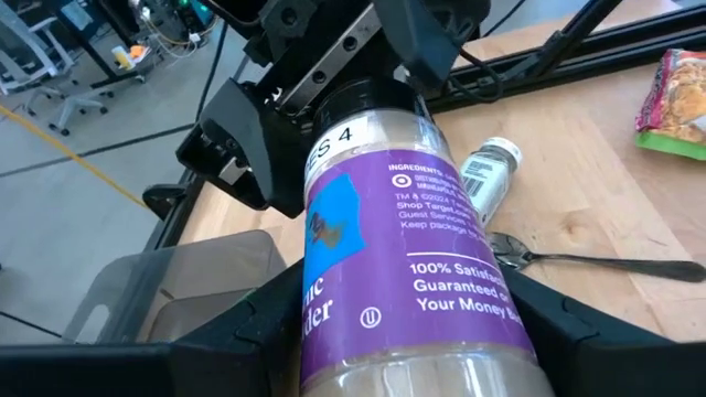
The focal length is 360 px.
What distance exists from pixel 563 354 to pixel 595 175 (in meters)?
0.36

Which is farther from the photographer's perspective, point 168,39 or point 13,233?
point 168,39

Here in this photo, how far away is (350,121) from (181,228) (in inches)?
18.38

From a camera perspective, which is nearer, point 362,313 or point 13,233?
point 362,313

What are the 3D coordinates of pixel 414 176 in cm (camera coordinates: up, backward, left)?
(0.6, -8.0, -1.3)

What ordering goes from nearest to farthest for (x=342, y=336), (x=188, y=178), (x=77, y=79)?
(x=342, y=336) < (x=188, y=178) < (x=77, y=79)

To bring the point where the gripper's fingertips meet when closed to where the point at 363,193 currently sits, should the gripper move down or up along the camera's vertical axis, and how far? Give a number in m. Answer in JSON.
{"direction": "up", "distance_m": 0.021}

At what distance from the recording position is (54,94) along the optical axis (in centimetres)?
347.2

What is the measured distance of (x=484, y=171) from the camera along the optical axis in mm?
344

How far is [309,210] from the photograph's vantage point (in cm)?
9.0

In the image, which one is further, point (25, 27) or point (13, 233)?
point (25, 27)

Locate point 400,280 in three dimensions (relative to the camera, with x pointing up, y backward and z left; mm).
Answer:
(-14, -63, -8)

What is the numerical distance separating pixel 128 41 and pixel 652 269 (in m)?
4.56

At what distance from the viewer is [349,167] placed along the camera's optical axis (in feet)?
0.28

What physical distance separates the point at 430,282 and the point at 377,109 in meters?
0.05

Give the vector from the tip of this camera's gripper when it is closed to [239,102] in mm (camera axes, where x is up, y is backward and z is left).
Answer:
(60, -37, 58)

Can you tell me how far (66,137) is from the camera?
327.5 centimetres

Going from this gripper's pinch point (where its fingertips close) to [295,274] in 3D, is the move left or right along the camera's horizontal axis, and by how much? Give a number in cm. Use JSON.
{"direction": "left", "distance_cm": 2.5}

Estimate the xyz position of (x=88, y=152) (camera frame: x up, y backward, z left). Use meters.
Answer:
(0.403, -2.891, 2.184)

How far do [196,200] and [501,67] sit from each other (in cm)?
47.6

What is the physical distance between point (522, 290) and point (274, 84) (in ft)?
0.45

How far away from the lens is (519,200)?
0.36 meters

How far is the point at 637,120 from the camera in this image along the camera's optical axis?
0.36 meters

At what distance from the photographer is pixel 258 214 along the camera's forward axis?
471mm

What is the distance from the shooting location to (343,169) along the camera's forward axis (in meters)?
0.09

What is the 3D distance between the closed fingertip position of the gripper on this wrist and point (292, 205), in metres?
0.04

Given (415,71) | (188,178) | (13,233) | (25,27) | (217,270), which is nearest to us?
(415,71)
